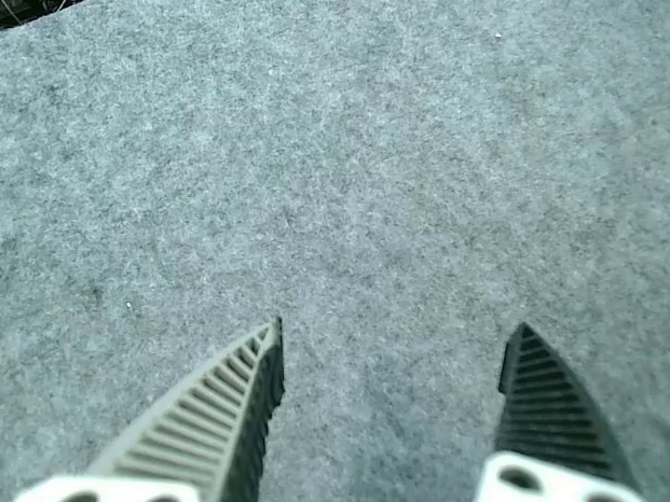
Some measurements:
does pixel (460, 333) sit further than 80 mm away from the lens
Answer in JSON.
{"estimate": true}
Is pixel (520, 13) more remote from the camera than pixel (328, 351)? Answer in JSON.
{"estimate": true}
camera to pixel (99, 277) distance pls
Report lengths in mm. No need to be exact. Answer in JSON.
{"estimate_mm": 180}
Tell me how far into the scene pixel (340, 58) sits, measured from the camera. Report lengths in mm. No need to be exact. Answer in JSON.
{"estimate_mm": 199}
How far is pixel (552, 197) from me, looking through this camera in mm? No need to be exact. Answer in JSON.
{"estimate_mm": 178}
Camera-to-pixel (429, 124) range in mm? No need to be exact. Answer in JSON.
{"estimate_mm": 188}
